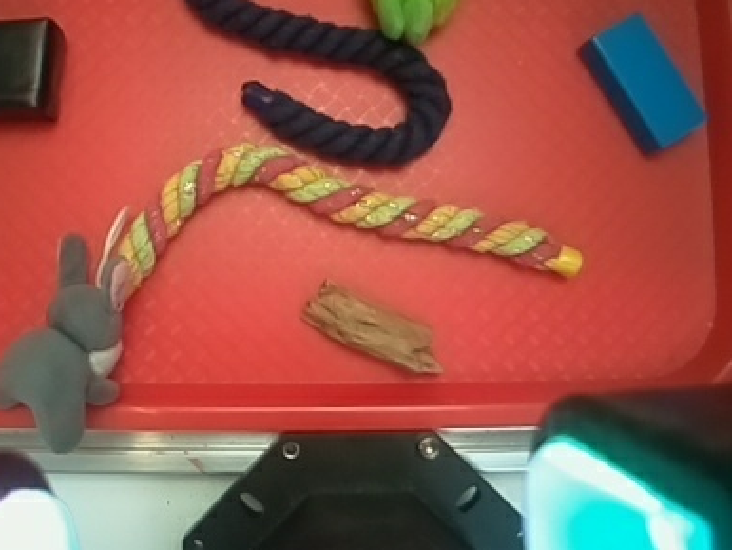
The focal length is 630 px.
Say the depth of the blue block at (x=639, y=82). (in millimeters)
292
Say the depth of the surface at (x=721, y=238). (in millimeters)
304
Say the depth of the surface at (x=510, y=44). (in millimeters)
297
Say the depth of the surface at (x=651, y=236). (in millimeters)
302
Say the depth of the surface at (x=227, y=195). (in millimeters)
277
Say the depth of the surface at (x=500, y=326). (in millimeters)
291
